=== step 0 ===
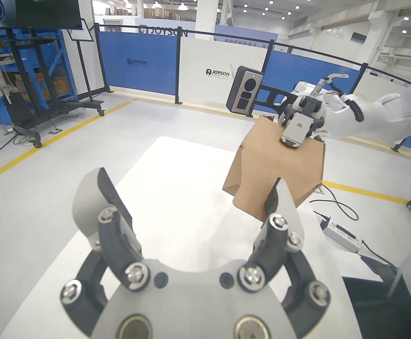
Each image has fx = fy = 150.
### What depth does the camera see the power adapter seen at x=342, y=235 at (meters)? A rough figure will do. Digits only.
1.0

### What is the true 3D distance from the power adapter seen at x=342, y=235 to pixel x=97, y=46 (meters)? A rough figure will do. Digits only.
4.3

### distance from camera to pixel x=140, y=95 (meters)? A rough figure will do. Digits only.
3.1

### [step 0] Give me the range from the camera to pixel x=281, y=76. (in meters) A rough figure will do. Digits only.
2.4

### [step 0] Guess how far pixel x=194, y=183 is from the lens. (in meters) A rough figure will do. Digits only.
0.5

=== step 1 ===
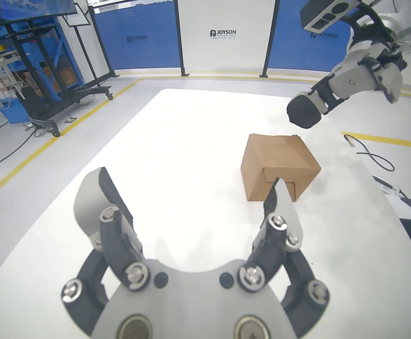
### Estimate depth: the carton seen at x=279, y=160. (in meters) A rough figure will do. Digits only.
0.2

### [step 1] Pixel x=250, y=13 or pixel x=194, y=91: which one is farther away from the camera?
pixel x=250, y=13

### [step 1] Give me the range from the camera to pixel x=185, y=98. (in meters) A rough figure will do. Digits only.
0.6

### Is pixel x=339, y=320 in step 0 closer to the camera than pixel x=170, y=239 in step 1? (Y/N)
N

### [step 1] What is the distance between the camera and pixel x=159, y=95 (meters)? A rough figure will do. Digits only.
0.6

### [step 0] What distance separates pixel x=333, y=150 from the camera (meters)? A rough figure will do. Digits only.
2.2

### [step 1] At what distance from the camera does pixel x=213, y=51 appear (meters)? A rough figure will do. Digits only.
2.5

